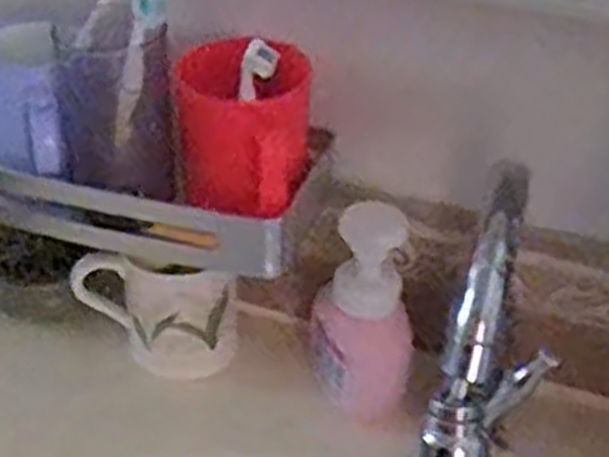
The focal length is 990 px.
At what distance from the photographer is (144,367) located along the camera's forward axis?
71.4cm

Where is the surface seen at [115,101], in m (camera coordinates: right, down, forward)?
(-0.111, -0.075, 0.580)

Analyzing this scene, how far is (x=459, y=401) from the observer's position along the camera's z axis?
45.7 centimetres

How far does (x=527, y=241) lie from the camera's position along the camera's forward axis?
652mm

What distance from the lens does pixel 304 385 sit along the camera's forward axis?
27.73 inches

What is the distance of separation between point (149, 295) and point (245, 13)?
7.96 inches

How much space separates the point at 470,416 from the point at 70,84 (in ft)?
0.988

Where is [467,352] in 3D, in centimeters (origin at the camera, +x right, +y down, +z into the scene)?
(7.4, 5.7, 45.6)

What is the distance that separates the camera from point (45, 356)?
0.715 meters

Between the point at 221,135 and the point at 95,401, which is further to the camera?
the point at 95,401

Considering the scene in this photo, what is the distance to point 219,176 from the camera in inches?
23.39

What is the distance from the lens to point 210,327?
0.691 m

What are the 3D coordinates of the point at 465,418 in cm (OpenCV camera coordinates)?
(7.4, 8.7, 45.7)

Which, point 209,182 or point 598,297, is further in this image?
point 598,297

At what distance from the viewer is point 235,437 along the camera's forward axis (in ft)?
2.265

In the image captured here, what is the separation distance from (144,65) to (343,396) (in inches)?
10.45

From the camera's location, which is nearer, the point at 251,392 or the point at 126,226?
the point at 126,226

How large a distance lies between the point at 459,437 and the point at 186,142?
24.6 cm

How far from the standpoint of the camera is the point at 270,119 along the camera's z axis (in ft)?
1.920

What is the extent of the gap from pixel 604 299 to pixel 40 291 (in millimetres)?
400

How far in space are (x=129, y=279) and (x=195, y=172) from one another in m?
0.118
